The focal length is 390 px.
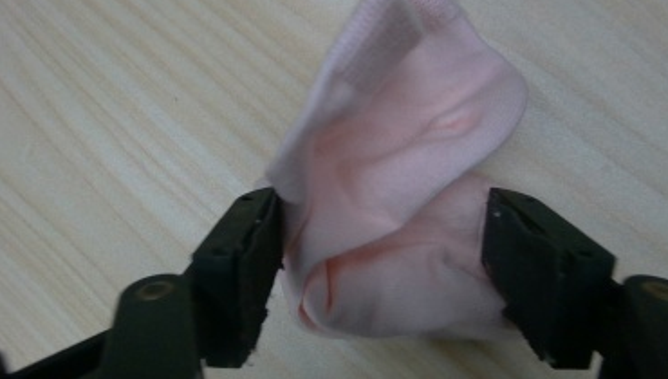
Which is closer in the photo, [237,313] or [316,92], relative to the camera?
[237,313]

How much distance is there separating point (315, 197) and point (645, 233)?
0.303ft

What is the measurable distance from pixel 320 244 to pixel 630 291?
2.48 inches

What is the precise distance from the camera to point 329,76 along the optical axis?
0.317ft

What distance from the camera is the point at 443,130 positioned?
9.3cm

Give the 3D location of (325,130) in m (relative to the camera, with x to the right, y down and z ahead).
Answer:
(-0.002, -0.015, 0.100)

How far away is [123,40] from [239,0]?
43 mm

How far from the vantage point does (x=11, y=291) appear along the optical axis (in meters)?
0.145

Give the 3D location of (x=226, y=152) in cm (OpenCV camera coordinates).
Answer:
(-3.5, -1.2, 12.9)

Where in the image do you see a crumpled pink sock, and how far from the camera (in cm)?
[399,145], 9.6 cm

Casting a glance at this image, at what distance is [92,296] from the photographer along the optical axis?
139 millimetres

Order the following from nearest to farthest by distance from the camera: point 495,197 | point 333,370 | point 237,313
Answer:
1. point 237,313
2. point 495,197
3. point 333,370

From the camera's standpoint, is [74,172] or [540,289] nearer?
[540,289]

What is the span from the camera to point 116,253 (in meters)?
0.137

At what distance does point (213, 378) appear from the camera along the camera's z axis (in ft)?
0.425

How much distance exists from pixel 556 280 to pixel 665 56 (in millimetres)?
84

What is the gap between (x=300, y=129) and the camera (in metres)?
0.099

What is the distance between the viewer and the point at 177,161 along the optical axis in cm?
13.3
